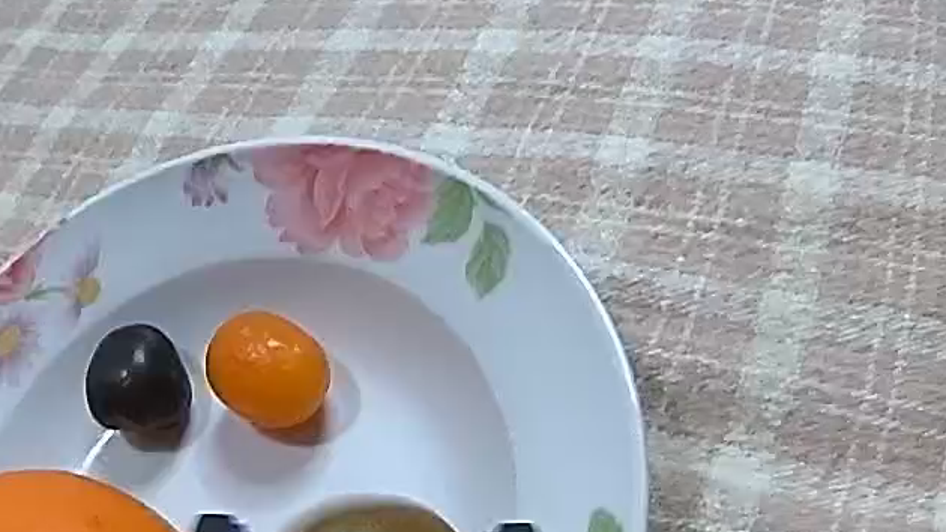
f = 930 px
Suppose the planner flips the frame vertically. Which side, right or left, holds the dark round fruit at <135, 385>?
left
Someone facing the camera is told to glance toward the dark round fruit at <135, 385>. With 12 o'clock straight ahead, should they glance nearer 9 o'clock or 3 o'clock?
3 o'clock
